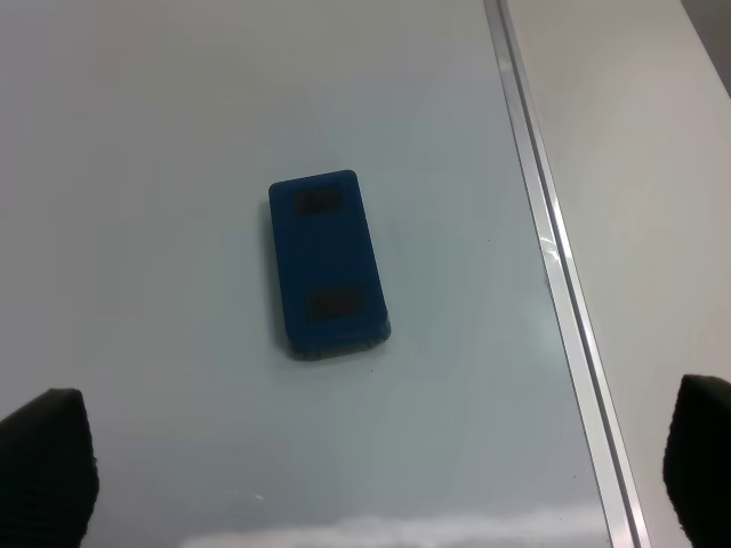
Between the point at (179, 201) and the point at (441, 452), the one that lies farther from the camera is the point at (179, 201).
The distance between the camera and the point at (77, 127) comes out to 19.8 inches.
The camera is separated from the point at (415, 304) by 16.1 inches.
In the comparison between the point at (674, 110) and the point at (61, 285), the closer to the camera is the point at (61, 285).
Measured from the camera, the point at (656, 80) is 20.9 inches away.
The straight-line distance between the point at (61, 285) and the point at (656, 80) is 17.4 inches.
